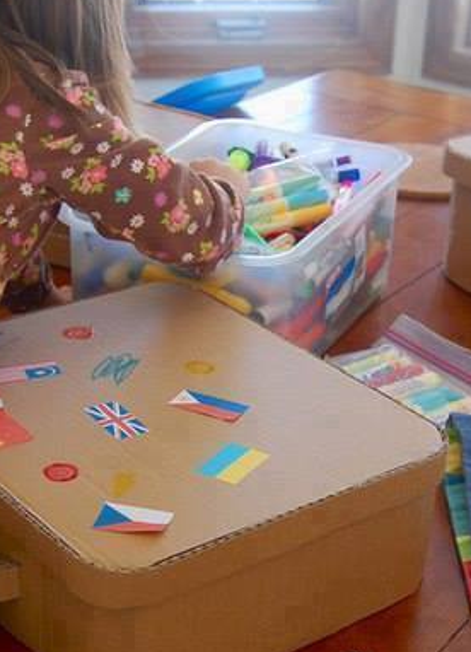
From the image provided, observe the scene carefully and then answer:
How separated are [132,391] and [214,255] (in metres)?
0.19

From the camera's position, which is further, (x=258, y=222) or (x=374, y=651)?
(x=258, y=222)

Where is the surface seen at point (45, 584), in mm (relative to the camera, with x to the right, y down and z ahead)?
(-110, 150, 714)

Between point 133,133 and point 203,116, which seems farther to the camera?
point 203,116

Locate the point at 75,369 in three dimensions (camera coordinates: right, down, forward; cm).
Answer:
(-11, 3, 85)

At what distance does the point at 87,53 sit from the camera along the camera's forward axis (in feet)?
3.12

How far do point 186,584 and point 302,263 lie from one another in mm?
401

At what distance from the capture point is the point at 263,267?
1.00 m

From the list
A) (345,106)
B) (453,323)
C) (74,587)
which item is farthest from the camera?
(345,106)

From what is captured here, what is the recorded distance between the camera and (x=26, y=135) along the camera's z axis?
89cm

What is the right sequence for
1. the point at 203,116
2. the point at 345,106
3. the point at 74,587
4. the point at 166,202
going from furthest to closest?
the point at 345,106 → the point at 203,116 → the point at 166,202 → the point at 74,587

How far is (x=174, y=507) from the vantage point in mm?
708

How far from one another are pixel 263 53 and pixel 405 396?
136cm

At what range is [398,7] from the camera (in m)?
2.23

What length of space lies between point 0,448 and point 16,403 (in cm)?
5

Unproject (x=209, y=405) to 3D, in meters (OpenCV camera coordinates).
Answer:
(-0.02, 0.05, 0.81)

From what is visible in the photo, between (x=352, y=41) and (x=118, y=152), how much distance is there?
1428 mm

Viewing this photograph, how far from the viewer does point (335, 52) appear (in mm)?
2257

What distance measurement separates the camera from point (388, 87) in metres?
1.82

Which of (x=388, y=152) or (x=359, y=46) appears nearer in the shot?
(x=388, y=152)

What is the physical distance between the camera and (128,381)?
2.75 ft

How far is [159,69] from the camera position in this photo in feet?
7.10

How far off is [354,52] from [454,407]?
4.58ft
